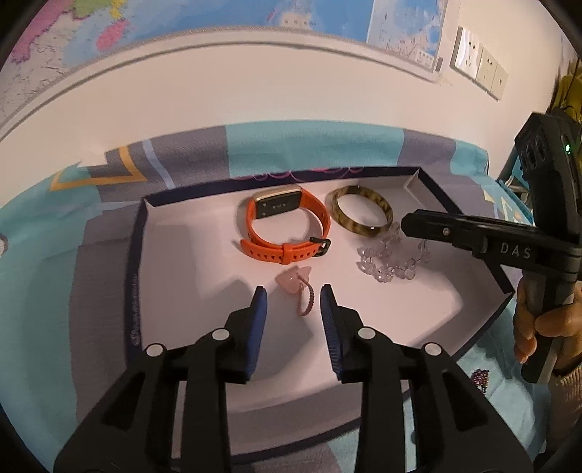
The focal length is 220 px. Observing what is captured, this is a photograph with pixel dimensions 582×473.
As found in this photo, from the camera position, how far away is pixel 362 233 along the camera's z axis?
18.7 cm

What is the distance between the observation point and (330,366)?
0.117 metres

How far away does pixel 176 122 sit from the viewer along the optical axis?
195mm

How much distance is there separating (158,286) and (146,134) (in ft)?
0.550

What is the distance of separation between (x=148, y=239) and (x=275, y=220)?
10.7 centimetres

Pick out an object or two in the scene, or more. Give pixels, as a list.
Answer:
- clear crystal bead bracelet (391, 262)
- orange watch band (287, 227)
- cord (297, 287)
- brown mottled bangle (363, 215)

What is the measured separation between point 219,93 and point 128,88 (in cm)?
10.1

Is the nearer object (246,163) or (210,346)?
(210,346)

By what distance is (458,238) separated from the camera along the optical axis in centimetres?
12.0

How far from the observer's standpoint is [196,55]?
0.149 metres

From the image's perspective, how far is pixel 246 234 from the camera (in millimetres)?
174

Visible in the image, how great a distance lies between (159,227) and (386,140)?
302mm

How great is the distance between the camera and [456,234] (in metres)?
0.122

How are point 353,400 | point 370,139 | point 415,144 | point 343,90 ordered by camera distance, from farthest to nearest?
point 415,144 > point 370,139 > point 343,90 > point 353,400

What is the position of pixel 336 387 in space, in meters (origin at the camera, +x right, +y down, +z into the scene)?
(0.026, 0.091, 0.109)

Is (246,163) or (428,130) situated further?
(428,130)

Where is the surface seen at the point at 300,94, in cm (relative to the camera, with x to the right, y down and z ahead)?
(0.9, -16.1, 21.9)

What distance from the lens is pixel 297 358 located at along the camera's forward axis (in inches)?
4.70
